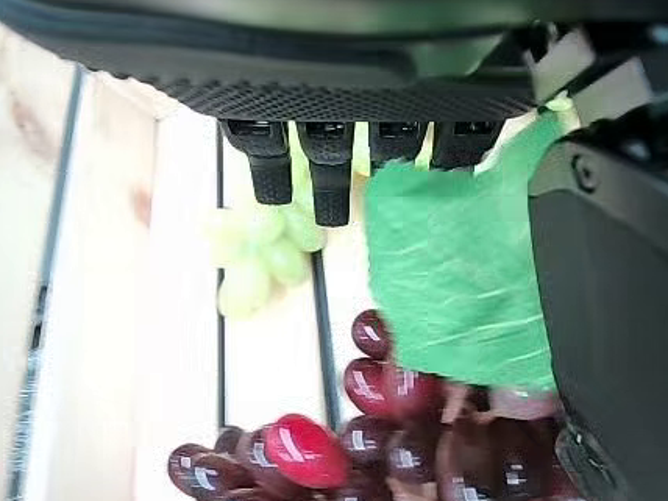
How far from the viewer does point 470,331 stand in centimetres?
12.3

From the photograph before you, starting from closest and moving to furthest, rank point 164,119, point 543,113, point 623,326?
point 623,326 < point 543,113 < point 164,119

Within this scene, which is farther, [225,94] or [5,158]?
[5,158]

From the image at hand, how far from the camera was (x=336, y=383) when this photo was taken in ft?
0.768

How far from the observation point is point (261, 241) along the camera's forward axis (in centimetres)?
25.4

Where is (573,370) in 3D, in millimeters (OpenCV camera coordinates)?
(38, 19, 73)

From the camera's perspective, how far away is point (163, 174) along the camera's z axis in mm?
345

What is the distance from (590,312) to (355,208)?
188 mm

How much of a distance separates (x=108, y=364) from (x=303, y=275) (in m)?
0.122

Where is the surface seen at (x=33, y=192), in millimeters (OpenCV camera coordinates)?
(-166, -32, 269)

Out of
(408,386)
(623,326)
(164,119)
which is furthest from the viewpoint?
(164,119)

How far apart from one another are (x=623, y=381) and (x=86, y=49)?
0.262ft

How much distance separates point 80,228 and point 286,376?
0.497 ft

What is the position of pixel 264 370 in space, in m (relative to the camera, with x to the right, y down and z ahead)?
(-0.038, 0.066, 0.259)

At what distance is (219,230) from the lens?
0.280 m

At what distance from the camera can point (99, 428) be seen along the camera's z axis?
0.824ft

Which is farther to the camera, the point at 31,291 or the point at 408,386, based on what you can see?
the point at 31,291

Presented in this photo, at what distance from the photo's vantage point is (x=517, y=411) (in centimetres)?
14.7

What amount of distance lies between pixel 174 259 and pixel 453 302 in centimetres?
23.7

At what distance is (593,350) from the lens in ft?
0.218

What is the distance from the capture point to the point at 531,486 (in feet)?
0.465

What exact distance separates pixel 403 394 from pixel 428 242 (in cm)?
6.9

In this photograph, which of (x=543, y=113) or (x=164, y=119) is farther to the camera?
(x=164, y=119)
